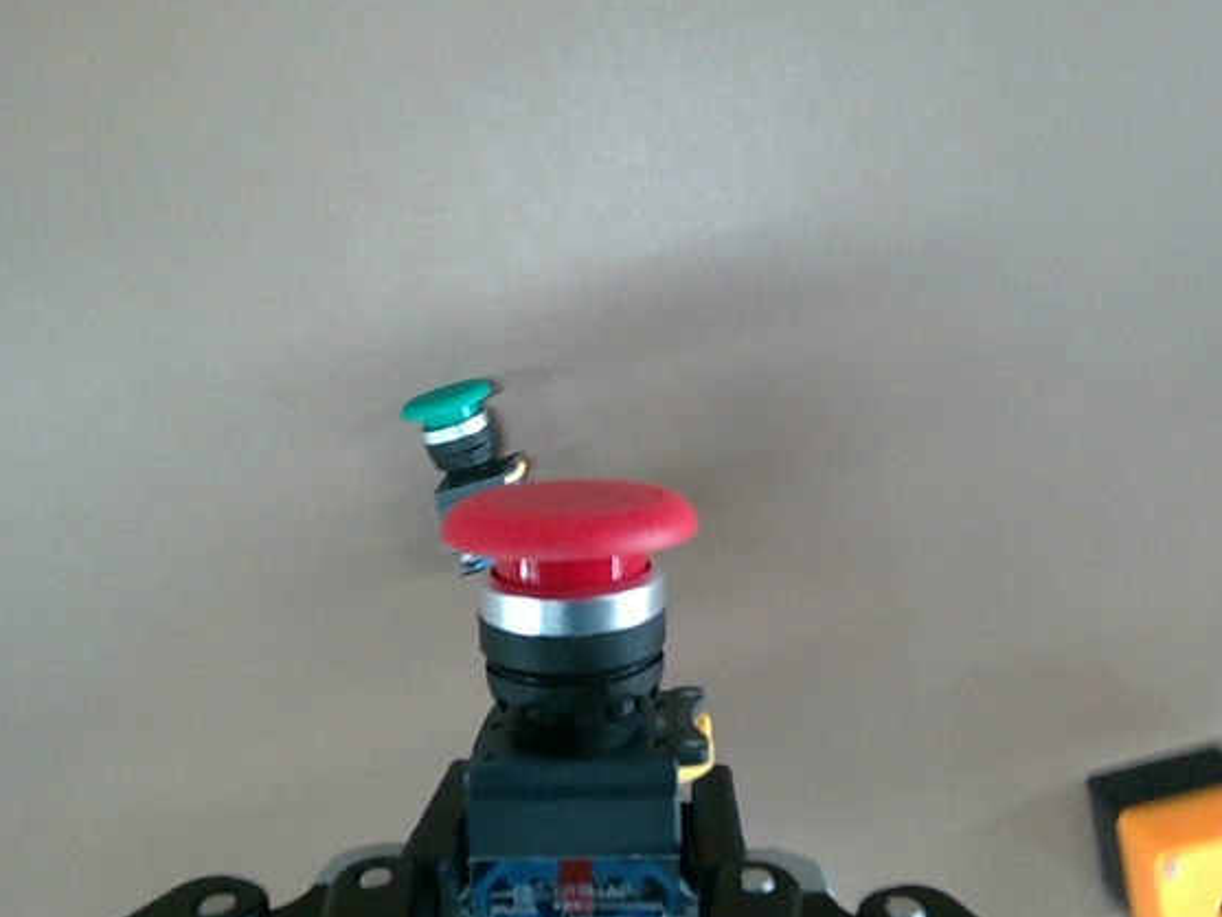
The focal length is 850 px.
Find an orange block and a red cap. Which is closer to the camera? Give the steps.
Orange block: pixel (1218, 876), depth ≈ 38.3 cm
Red cap: pixel (569, 527), depth ≈ 12.5 cm
Compare the depths: 12.5 < 38.3
Answer: red cap
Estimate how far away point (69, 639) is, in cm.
40.9
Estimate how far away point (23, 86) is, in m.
0.337
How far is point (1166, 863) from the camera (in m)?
0.382
